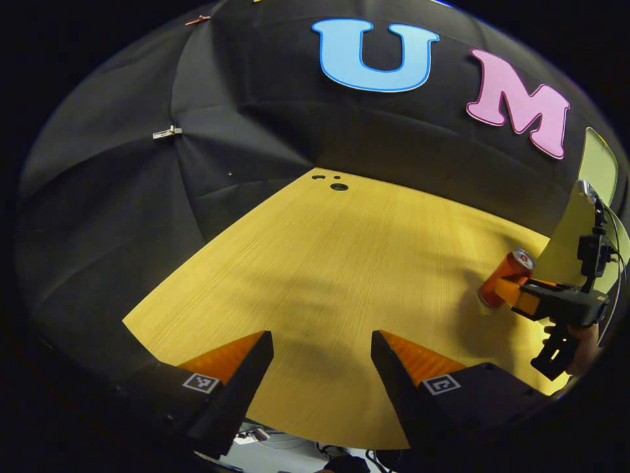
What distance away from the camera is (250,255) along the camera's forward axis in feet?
1.169

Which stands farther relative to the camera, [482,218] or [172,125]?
[482,218]

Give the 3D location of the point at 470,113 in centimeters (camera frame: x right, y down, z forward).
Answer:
(38.4, -35.5, 32.4)

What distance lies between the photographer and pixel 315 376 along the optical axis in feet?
0.636

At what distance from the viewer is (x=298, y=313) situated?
26.9 cm

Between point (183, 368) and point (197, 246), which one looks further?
point (197, 246)

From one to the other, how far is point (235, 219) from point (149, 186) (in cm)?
33.8

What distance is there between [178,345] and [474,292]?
1.613 ft

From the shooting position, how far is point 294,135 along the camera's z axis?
58.9 centimetres

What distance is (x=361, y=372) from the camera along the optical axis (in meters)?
0.197

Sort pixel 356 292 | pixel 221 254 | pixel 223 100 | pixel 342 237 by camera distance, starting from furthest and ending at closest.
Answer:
pixel 223 100 → pixel 342 237 → pixel 221 254 → pixel 356 292

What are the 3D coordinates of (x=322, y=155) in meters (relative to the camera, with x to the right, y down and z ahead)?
(0.023, -0.295, 0.626)

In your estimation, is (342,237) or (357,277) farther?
(342,237)

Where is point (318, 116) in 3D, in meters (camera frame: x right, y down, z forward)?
(0.008, -0.392, 0.515)

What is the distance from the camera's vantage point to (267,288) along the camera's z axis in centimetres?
30.1

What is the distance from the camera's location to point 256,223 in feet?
1.429

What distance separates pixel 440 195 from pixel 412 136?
0.232 meters

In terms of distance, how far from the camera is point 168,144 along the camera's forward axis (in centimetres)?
45.2

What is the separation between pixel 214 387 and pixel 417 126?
62.7cm

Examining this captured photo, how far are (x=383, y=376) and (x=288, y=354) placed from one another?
0.150 m

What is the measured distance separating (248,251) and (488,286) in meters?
0.434

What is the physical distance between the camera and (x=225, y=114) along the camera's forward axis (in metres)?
0.527

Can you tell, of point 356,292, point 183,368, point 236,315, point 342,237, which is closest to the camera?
point 183,368
